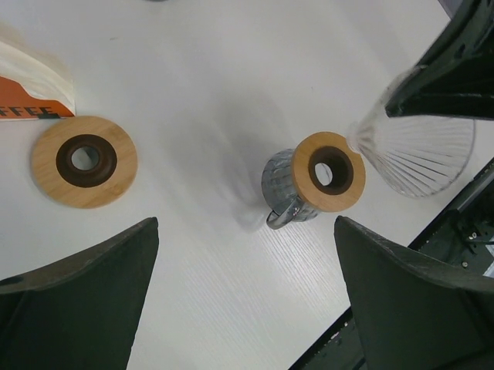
Q: How far forward must the end effector still travel before its fingertips come level with the filter pack at (31, 89)? Answer in meters. Tell me briefly.
A: Approximately 0.207 meters.
Q: What's the left-right separation from the fingertips to the filter pack at (31, 89)? Answer in meters. Tell me briefly.
A: Just about 0.233 meters left.
